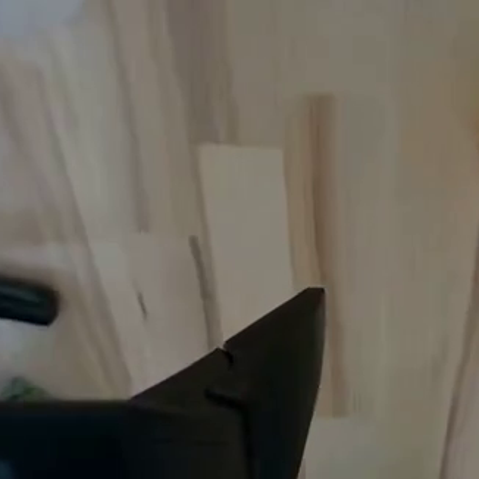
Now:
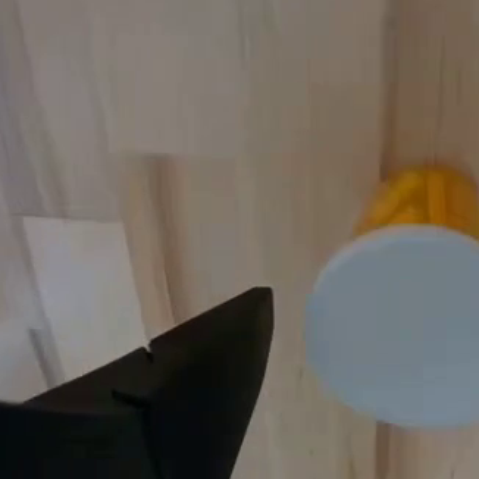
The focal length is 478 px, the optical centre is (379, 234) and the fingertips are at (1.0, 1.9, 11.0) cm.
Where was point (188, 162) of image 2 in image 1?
[344, 100]
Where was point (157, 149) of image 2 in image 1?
[320, 89]
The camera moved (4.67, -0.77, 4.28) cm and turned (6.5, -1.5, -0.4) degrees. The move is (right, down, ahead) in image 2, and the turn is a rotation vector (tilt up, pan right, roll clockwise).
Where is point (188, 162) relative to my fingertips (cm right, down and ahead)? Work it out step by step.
Match in image 1: (344, 100)
Lens distortion: small
With the camera's turn undone = (344, 100) rotated by (-6.5, 1.5, 0.4) degrees = (358, 157)
Parallax in x = 358 - 188 = 170 px
Pixels from centre = 358 - 379 = -21 px
Depth = (focal length · move right - pixels from centre · move ahead) / parallax = (478 · 4.67 - (-21) · 4.28) / 170 = (2232.26 - (-89.88)) / 170 = 2322.14 / 170 = 13.7 cm
Right of the camera = (x - centre x) · depth / focal length = (188 - 379) · 13.7 / 478 = -5.5 cm
Down from the camera = (y - centre y) · depth / focal length = (162 - 234) · 13.7 / 478 = -2.1 cm
From the fingertips = (right, down, depth) - fingertips = (-5.5, -2.1, 13.7) - (1.0, 1.9, 11.0) = (-6.5, -4.0, 2.7) cm
Between the fingers? no
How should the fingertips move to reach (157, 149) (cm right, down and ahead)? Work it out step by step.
Match in image 1: (320, 89)
Lens distortion: small
With the camera's turn undone = (320, 89) rotated by (-6.5, 1.5, 0.4) degrees = (335, 146)
Parallax in x = 335 - 157 = 178 px
Pixels from centre = 335 - 379 = -44 px
Depth = (focal length · move right - pixels from centre · move ahead) / parallax = (478 · 4.67 - (-44) · 4.28) / 178 = (2232.26 - (-188.32)) / 178 = 2420.58 / 178 = 13.6 cm
Right of the camera = (x - centre x) · depth / focal length = (157 - 379) · 13.6 / 478 = -6.3 cm
Down from the camera = (y - centre y) · depth / focal length = (149 - 234) · 13.6 / 478 = -2.4 cm
From the fingertips = (right, down, depth) - fingertips = (-6.3, -2.4, 13.6) - (1.0, 1.9, 11.0) = (-7.3, -4.3, 2.6) cm
Between the fingers? no
